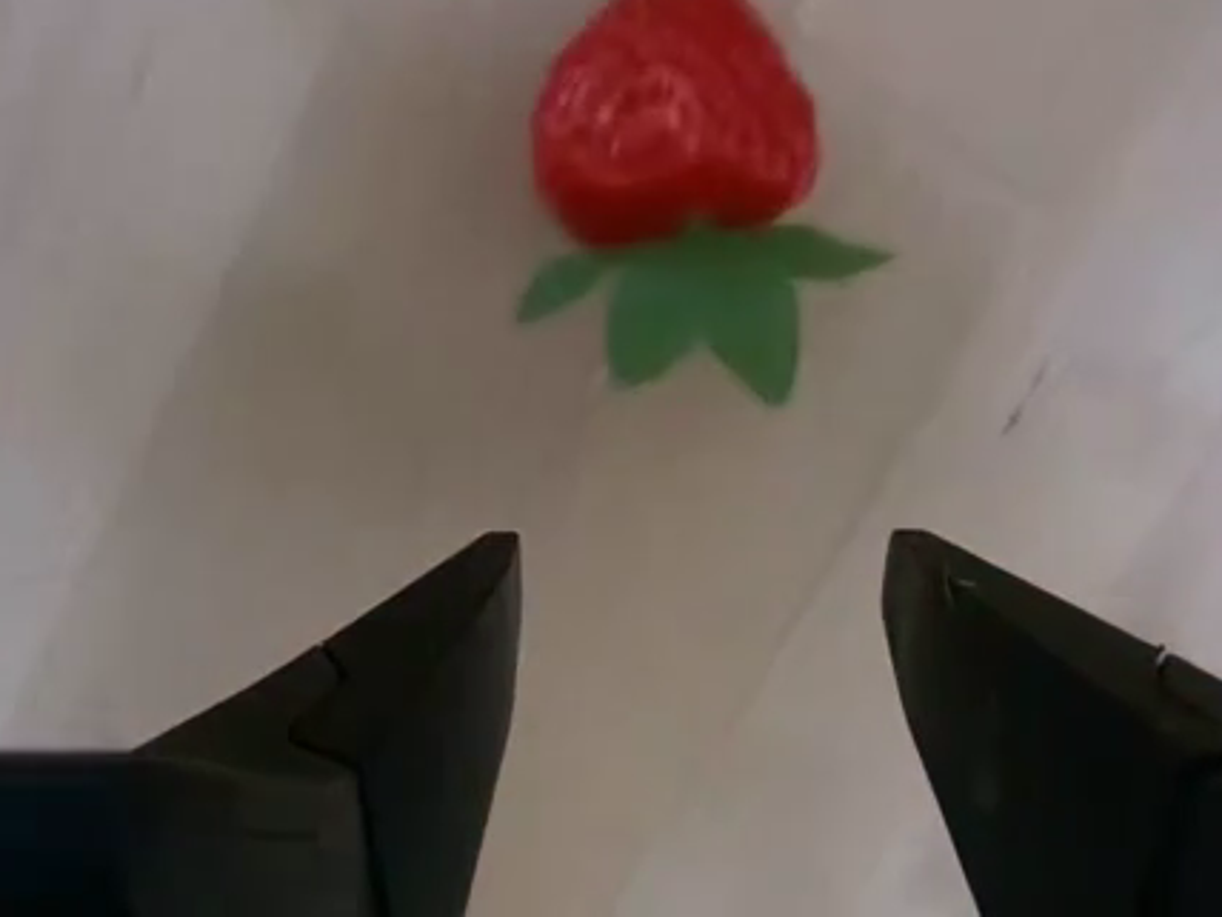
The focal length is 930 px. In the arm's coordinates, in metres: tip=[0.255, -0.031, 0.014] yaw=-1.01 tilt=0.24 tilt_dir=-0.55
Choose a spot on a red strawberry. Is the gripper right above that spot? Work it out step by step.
Red strawberry: at (678, 141)
Spot straight below the gripper: (632, 512)
Gap right in the picture ≈ -0.002 m
Gap up in the picture ≈ 0.049 m
Picture right, in the arm's axes = (cos(yaw), sin(yaw)) = (cos(-1.01), sin(-1.01)) = (0.532, -0.847)
Picture up, in the arm's axes = (-sin(yaw), cos(yaw)) = (0.847, 0.532)
Move = gap right × picture right + gap up × picture up = -0.002 × (0.532, -0.847) + 0.049 × (0.847, 0.532) = (0.040, 0.028) m
Target = tip + move = (0.255, -0.031) + (0.040, 0.028) = (0.295, -0.003) m
Distance to move = √(0.040² + 0.028²) = 0.049 m
Lined up (within 0.02 m)? 0.049 ≥ 0.02, so no
